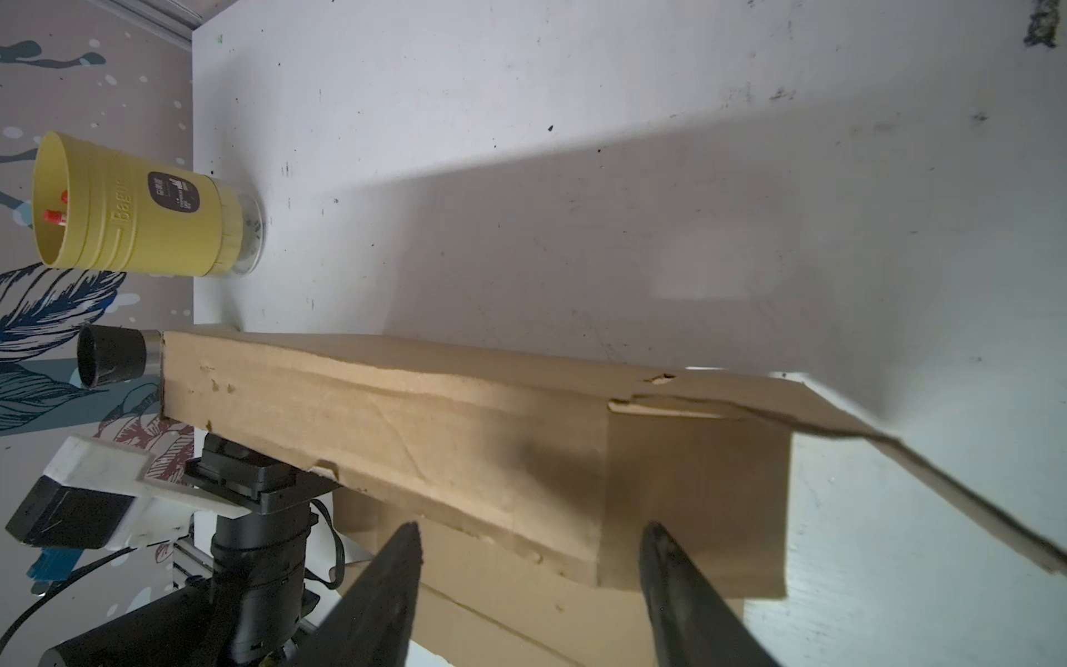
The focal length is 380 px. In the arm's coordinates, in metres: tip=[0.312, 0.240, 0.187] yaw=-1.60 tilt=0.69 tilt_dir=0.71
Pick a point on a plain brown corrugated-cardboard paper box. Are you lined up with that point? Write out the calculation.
Plain brown corrugated-cardboard paper box: pixel (531, 450)
Going straight down, the gripper lands at: (548, 521)
Offset right in the image ≈ -0.006 m
Offset up in the image ≈ 0.018 m
Image right, in the arm's axes = (cos(yaw), sin(yaw)) = (cos(-1.60), sin(-1.60)) = (-0.029, -1.000)
Image up, in the arm's axes = (-sin(yaw), cos(yaw)) = (1.000, -0.029)
Move = offset right × image right + offset up × image up = -0.006 × (-0.029, -1.000) + 0.018 × (1.000, -0.029) = (0.018, 0.005) m
New position = tip + move = (0.312, 0.240) + (0.018, 0.005) = (0.330, 0.245) m
Length of the move = √(0.018² + 0.005²) = 0.019 m
Lined up (within 0.02 m)? 0.019 < 0.02, so yes
